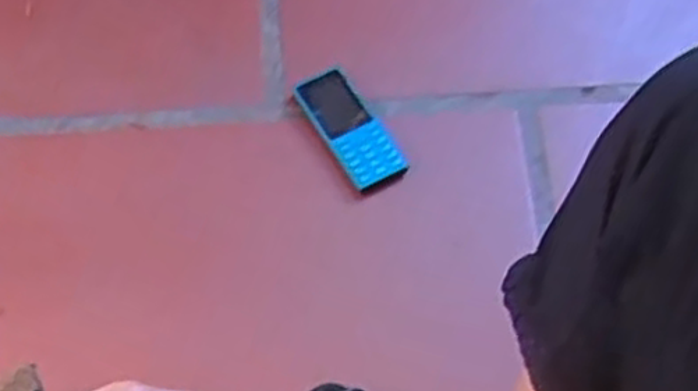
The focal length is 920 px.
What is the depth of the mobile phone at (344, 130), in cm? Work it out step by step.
Edges: (314, 75), (387, 182)
Physical size across the view ~ 11.7 cm
Size in pixels = sqrt((387 - 314)**2 + (182 - 75)**2) = 130 px
Distance from the camera = focal length * physical size / size in pixels = 920 * 11.7 / 130 = 82.8 cm
